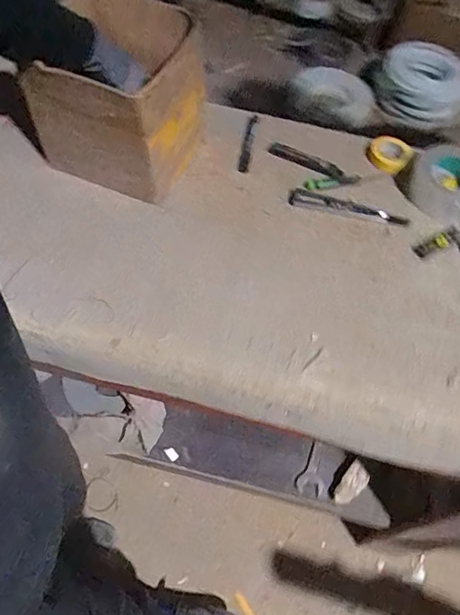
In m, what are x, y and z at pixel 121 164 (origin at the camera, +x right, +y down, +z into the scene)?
(-0.148, -0.196, 0.653)

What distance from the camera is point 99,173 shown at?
0.690m

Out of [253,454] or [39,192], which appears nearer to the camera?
[39,192]

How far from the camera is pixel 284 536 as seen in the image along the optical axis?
1346 mm

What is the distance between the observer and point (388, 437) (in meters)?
0.587

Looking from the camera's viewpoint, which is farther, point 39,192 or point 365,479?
point 365,479

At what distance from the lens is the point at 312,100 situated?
7.102ft

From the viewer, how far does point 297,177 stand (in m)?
0.748

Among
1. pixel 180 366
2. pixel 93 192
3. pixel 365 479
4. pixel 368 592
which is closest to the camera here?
pixel 180 366

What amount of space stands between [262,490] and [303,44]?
1802mm

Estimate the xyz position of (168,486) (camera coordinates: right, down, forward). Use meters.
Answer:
(-0.179, 0.519, 1.387)

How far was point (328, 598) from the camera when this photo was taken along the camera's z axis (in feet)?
4.306

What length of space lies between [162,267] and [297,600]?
110.4 cm

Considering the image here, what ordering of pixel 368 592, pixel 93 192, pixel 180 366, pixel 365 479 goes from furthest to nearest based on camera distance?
1. pixel 368 592
2. pixel 365 479
3. pixel 93 192
4. pixel 180 366

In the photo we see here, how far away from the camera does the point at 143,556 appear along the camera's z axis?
1.309 meters

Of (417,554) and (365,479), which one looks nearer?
(365,479)

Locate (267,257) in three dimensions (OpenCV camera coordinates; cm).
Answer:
(5.5, -7.2, 68.1)

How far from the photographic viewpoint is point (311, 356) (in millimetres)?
580

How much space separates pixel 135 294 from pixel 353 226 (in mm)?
338

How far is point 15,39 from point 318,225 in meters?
0.452

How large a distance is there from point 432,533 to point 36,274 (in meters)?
0.938

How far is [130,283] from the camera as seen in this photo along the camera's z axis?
0.634 metres

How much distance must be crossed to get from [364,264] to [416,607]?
1139mm
